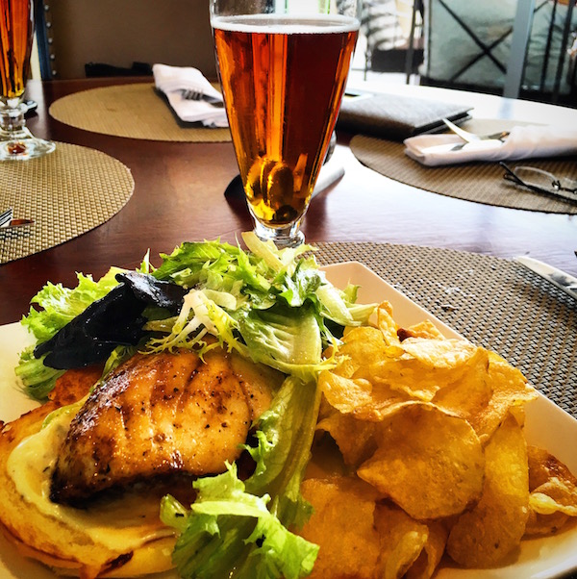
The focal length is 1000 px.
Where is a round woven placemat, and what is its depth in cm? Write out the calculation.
Pixel: (483, 307)
Edges: (317, 243), (575, 355)
Size in pixels = sqrt((575 - 317)**2 + (355 - 243)**2) = 281 px
Physical size ~ 17.7 cm
Depth = focal length * physical size / size in pixels = 1000 * 17.7 / 281 = 63.0 cm
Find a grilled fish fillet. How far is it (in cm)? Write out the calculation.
Pixel: (158, 424)
Edges: (52, 474), (262, 386)
Size in pixels = sqrt((262 - 52)**2 + (474 - 386)**2) = 228 px
Physical size ~ 10.3 cm
Depth = focal length * physical size / size in pixels = 1000 * 10.3 / 228 = 45.2 cm
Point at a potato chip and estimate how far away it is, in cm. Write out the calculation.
Pixel: (496, 503)
Edges: (475, 566), (515, 420)
Size in pixels = sqrt((515 - 475)**2 + (566 - 420)**2) = 151 px
Physical size ~ 6.6 cm
Depth = focal length * physical size / size in pixels = 1000 * 6.6 / 151 = 43.7 cm
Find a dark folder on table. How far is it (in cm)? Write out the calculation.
Pixel: (397, 115)
Edges: (338, 115), (469, 115)
Size in pixels = 469 - 338 = 131 px
Physical size ~ 13.4 cm
Depth = focal length * physical size / size in pixels = 1000 * 13.4 / 131 = 102.3 cm
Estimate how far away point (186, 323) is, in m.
0.52
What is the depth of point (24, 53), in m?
0.88
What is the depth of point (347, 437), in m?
0.47
